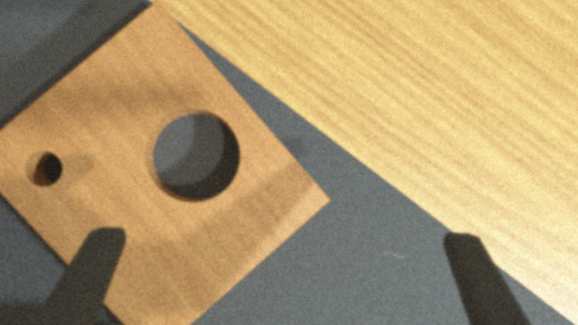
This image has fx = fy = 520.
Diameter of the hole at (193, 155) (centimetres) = 2.9
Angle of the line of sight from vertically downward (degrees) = 6
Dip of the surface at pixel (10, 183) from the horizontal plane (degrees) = 0
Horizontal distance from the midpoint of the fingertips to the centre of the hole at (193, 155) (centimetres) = 2.9
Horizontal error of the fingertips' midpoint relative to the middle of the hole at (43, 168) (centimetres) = 6.8
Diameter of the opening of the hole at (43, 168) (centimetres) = 1.1
